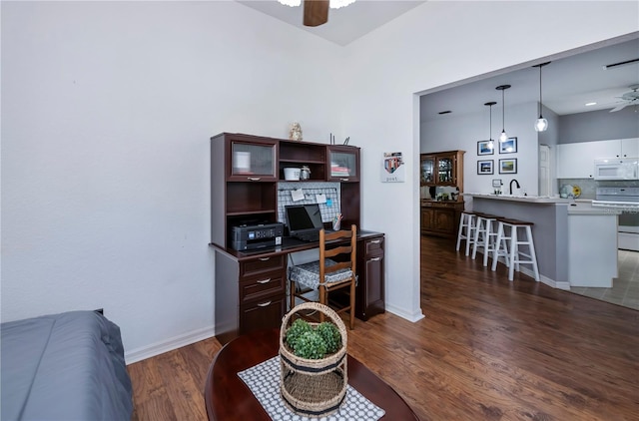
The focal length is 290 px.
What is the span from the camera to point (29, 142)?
1.87 metres

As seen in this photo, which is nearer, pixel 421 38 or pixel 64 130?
pixel 64 130

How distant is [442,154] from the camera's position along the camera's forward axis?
23.0 ft

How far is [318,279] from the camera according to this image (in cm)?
257

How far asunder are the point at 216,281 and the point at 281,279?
2.10 ft

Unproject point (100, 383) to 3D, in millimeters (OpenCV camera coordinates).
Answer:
(-905, 715, 1213)

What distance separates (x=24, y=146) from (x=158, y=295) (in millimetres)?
1340

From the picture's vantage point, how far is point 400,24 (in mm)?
2971

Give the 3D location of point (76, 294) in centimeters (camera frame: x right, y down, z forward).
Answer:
(-170, 59, 205)

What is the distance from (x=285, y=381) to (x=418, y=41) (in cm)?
305

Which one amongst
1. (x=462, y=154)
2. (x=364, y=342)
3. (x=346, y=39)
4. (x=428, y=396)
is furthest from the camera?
(x=462, y=154)

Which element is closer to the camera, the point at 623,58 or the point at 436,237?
the point at 623,58

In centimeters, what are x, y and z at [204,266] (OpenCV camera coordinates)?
(-103, 50, 261)

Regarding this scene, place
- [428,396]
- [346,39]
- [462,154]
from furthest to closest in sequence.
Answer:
[462,154] > [346,39] > [428,396]

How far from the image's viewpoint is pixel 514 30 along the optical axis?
2201 mm

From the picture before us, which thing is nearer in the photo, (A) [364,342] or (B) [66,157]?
(B) [66,157]

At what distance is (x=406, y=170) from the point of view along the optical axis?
295cm

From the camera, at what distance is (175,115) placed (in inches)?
95.1

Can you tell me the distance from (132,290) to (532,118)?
22.8ft

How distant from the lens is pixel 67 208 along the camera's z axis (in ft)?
6.57

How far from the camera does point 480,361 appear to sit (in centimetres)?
224

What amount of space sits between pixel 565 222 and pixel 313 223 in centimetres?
330

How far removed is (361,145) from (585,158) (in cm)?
604
